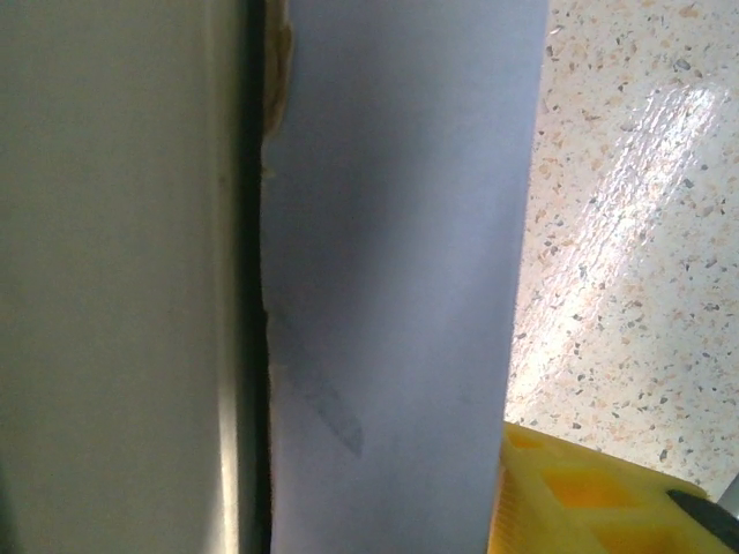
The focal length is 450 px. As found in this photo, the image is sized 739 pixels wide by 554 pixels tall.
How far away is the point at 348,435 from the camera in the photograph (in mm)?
61

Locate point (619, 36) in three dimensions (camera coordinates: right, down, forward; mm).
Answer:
(88, -84, 156)

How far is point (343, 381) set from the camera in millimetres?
60

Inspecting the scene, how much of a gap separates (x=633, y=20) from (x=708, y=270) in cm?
9.6

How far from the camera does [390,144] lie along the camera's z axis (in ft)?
0.178

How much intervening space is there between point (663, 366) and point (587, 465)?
0.137 meters

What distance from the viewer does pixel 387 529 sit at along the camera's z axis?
64 millimetres

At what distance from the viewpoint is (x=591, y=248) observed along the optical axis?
171mm

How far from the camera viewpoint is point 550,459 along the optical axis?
71mm

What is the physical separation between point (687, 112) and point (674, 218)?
3.8 cm

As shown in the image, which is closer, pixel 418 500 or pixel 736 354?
pixel 418 500

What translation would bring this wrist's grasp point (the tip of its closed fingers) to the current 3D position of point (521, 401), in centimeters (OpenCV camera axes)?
(6.2, 1.7, 9.2)

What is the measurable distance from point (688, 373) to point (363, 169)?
185mm

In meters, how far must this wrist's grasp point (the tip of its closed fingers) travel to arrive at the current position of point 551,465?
0.036

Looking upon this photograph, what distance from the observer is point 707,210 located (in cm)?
16.5

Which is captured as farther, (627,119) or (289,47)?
(627,119)

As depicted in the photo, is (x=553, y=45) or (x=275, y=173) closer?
(x=275, y=173)

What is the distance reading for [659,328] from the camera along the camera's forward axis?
0.175 metres

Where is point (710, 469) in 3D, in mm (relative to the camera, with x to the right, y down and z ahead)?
(142, 80, 185)

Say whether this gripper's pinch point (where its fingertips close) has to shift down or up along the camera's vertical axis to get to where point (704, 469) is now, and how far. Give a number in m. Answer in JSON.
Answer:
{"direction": "down", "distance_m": 0.046}

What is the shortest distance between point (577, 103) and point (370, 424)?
0.493ft

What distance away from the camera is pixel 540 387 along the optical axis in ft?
0.602

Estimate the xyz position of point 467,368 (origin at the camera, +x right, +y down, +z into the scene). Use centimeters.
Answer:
(1.3, 1.2, 6.0)

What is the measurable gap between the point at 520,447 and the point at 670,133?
0.470 feet

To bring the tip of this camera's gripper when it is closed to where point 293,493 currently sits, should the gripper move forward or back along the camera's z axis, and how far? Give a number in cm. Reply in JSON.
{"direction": "back", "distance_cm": 3.2}
